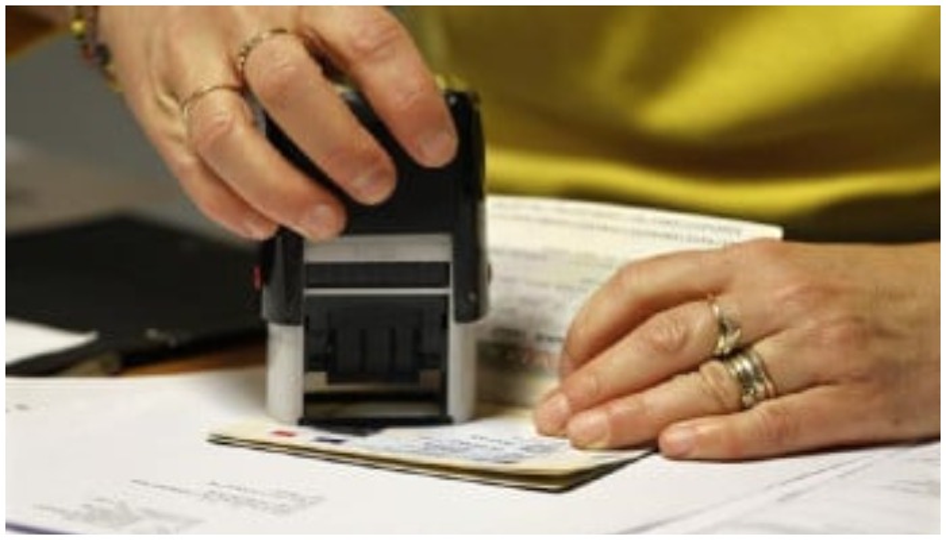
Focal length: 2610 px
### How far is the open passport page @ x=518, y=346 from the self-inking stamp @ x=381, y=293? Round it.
approx 7 cm

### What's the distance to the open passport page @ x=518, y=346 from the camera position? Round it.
About 81 cm.

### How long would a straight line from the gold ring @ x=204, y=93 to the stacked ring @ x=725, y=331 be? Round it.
Estimated: 17 cm.

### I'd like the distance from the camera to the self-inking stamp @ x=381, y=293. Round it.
Somewhere near 76 cm.

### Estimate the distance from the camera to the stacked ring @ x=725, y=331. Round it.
Depth: 75 cm.

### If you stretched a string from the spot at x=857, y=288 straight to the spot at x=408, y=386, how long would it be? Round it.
About 14 cm apart.

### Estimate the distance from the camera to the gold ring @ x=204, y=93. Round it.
About 77 cm.

